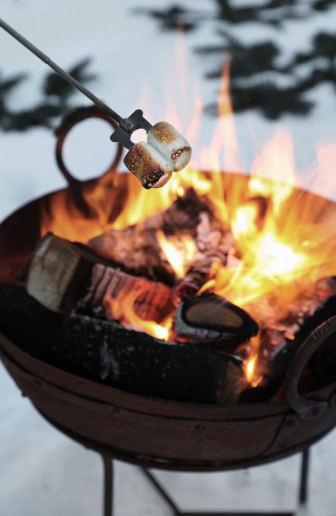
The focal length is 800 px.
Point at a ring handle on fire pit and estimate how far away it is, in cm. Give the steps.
Location: (69, 125)
Opposite edges: (67, 180), (91, 106)
Span in pixels = sqrt((91 - 67)^2 + (180 - 106)^2) = 78 px
Real span: about 13.3 cm
Depth = focal length * real span / span in pixels = 800 * 13.3 / 78 = 136.4 cm
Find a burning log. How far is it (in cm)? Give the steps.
Location: (89, 283)
Opposite edges: (29, 264), (172, 306)
Span in pixels = sqrt((172 - 29)^2 + (306 - 264)^2) = 149 px
Real span: about 22.5 cm
Depth = focal length * real span / span in pixels = 800 * 22.5 / 149 = 120.8 cm
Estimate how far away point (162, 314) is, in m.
1.298
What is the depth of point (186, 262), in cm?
134.8
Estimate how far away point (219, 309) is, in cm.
116.4
